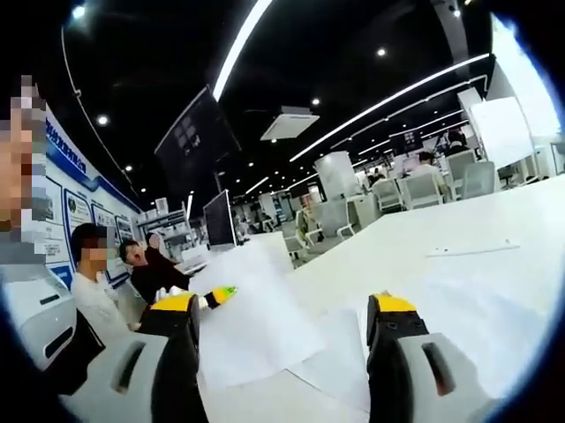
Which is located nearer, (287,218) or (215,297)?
(215,297)

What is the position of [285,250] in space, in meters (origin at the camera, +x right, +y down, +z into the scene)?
(0.034, 0.444, 2.217)

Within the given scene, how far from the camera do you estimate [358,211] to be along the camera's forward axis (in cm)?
351.7

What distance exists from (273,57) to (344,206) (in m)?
2.28

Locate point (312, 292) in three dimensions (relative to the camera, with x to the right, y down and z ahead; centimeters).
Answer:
(7.9, 21.1, 46.5)

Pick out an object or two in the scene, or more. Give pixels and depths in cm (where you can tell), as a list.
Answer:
- tabletop (459, 264)
- dark hanging screen (199, 140): 73.2 cm
- blue wall panel (66, 163)

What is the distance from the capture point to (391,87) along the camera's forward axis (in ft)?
9.21

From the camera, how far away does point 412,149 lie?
227.7 cm

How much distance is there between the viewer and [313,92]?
9.193ft

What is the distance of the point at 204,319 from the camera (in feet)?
1.02

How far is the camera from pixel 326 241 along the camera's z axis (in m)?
2.41

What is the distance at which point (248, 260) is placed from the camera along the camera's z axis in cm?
38.3

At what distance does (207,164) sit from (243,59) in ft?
6.40

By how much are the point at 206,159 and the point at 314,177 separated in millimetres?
4865

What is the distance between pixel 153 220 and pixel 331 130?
5.13 m

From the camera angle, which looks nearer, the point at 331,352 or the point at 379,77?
the point at 331,352

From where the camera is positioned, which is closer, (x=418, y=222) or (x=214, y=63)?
(x=418, y=222)

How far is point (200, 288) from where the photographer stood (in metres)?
0.37
